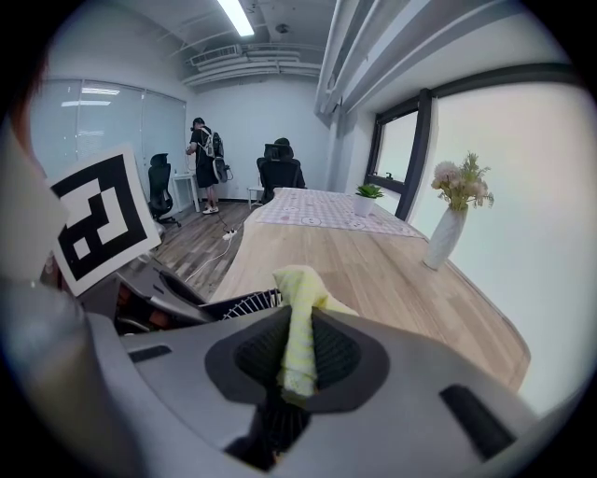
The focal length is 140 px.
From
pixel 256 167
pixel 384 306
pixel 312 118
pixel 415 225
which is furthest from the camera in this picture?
pixel 256 167

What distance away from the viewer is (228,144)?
8.236ft

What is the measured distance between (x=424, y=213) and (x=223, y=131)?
3.718 m

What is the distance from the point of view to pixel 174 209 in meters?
2.320

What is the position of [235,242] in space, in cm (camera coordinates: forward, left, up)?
(174.1, 86.7, -3.4)

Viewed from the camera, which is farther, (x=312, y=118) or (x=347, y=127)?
(x=312, y=118)

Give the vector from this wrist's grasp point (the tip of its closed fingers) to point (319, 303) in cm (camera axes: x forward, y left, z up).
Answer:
(0.5, -2.2, -0.1)

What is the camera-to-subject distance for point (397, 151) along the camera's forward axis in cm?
123.0

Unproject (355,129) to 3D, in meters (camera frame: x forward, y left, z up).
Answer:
(1.562, -0.728, 1.497)

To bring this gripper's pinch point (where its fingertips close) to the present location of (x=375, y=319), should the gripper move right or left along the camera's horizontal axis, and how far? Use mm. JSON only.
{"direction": "right", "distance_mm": 129}

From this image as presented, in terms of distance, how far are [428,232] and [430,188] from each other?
356mm

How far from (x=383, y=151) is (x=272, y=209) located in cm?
178.7

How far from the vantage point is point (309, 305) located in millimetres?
102

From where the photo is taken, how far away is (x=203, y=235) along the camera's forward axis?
1.804 meters

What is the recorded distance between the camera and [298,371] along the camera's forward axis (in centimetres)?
8.5

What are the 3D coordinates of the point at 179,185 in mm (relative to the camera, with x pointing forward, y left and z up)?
(2335, 2601, 1155)

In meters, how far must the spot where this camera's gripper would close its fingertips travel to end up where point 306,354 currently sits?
0.039

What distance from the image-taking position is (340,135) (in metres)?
2.182

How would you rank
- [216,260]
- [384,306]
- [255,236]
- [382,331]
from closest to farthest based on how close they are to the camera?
[382,331], [384,306], [255,236], [216,260]

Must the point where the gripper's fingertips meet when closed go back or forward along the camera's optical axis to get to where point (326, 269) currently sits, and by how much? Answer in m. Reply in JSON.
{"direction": "forward", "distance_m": 0.200}

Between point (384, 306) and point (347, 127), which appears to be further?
point (347, 127)

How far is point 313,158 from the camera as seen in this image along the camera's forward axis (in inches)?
104.08

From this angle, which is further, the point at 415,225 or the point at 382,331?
the point at 415,225

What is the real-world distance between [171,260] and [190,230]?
0.773m

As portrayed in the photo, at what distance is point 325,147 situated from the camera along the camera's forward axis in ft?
8.288

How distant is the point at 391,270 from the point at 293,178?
1.585 meters

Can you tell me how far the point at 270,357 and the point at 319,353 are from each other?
34 millimetres
